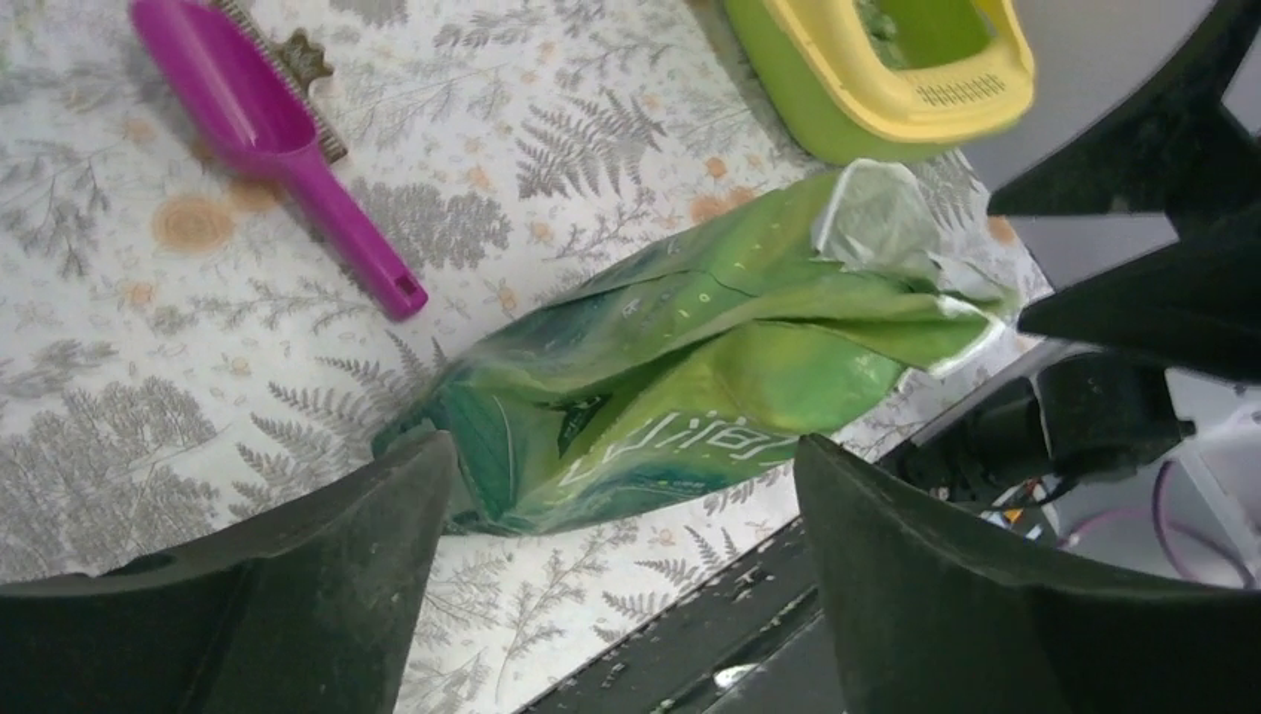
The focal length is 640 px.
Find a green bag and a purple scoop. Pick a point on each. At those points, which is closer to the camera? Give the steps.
Green bag: pixel (729, 345), depth ~ 20.4 cm
Purple scoop: pixel (256, 122), depth ~ 37.4 cm
Compare the depths: 20.4 < 37.4
Closer: green bag
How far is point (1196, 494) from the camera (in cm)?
65.1
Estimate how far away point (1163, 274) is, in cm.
22.4
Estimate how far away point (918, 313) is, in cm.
17.7
